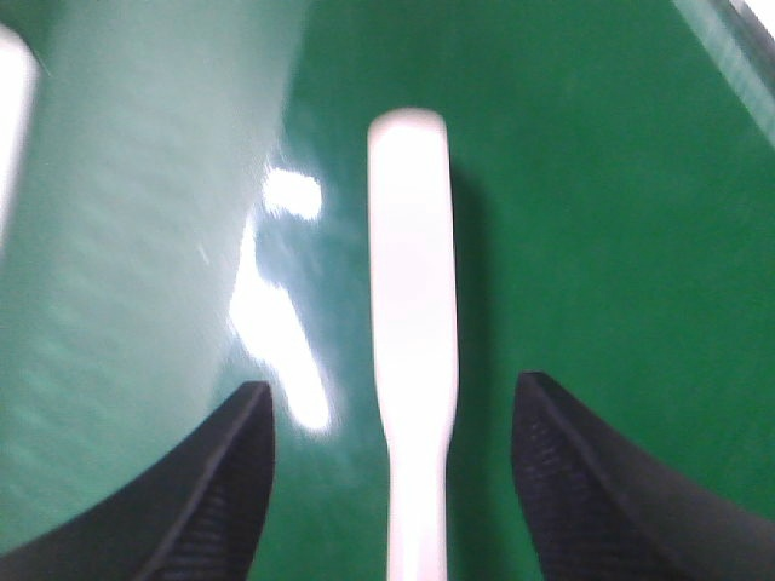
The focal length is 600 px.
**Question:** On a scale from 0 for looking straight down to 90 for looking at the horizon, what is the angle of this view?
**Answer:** 12°

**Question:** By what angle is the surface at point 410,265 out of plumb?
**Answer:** 82°

